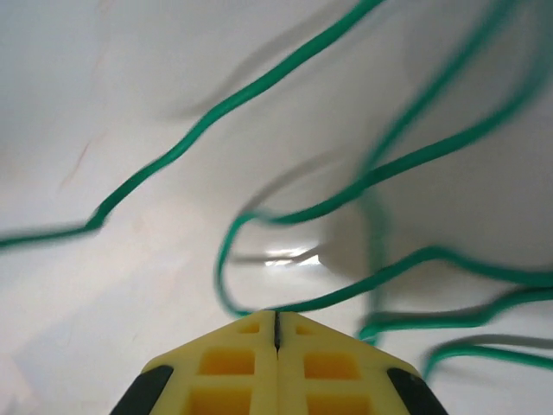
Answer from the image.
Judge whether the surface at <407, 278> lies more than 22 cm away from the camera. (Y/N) N.
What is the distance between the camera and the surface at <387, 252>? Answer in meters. 0.093 m.
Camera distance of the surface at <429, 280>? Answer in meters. 0.091 m.
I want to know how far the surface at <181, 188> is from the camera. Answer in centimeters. 11.7 cm.
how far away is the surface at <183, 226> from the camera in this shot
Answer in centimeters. 12.5 cm.
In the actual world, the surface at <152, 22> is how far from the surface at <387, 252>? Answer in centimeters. 9.3 cm.
